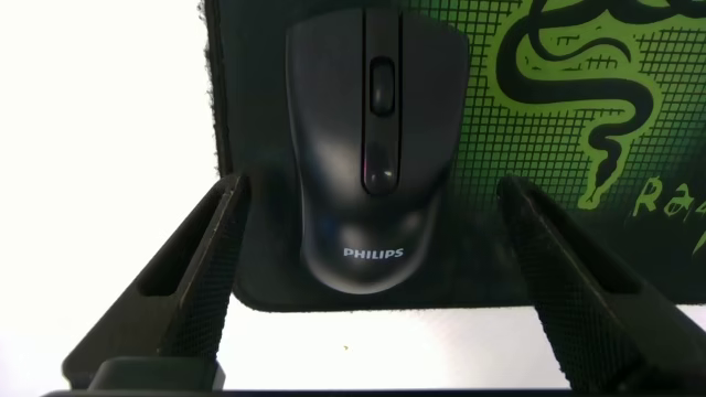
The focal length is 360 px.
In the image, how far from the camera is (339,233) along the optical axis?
0.377 ft

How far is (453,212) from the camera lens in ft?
0.511

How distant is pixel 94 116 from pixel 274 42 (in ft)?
0.240

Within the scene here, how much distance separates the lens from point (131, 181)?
0.142m

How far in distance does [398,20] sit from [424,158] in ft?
0.129

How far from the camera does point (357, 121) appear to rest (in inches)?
4.03

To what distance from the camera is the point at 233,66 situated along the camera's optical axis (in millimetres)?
128

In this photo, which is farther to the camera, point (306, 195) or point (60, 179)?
point (60, 179)

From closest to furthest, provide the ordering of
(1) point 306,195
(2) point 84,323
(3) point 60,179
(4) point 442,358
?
(1) point 306,195 → (3) point 60,179 → (2) point 84,323 → (4) point 442,358

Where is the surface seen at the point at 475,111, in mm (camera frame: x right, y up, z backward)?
(51, 34, -140)

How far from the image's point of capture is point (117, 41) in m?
0.123

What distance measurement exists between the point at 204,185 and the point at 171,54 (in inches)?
1.97

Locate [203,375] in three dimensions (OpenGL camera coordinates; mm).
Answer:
(-26, -32, -64)

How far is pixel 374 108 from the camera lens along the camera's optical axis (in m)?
0.102

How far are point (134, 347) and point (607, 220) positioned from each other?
18.8 centimetres

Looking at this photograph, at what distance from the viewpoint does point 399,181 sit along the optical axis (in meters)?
0.108

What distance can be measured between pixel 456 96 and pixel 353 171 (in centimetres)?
3.8

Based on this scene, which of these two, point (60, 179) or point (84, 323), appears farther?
point (84, 323)

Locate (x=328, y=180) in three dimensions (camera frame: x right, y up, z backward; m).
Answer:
(-0.005, 0.005, -0.108)

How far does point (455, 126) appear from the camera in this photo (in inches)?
4.28

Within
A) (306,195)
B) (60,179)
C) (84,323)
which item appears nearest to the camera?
(306,195)

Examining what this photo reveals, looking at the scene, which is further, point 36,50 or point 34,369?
point 34,369

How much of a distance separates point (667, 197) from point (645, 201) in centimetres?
1.0
